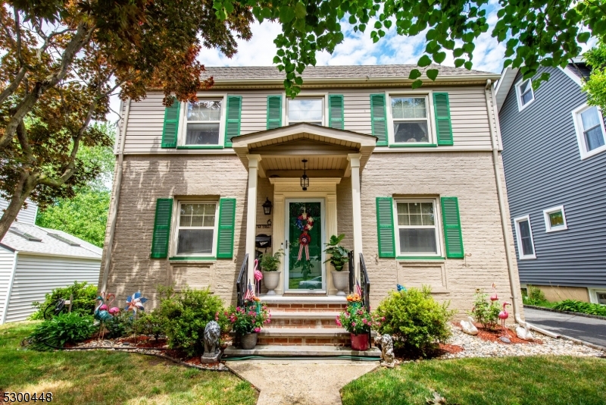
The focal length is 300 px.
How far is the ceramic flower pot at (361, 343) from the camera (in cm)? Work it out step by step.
Endpoints: (350, 341), (369, 341)
Physical size ≈ 28.0 cm
Apparent size = 369 - 350 = 19 px
Depth = focal length · physical size / apparent size = 300 · 28.0 / 19 = 442.1 cm
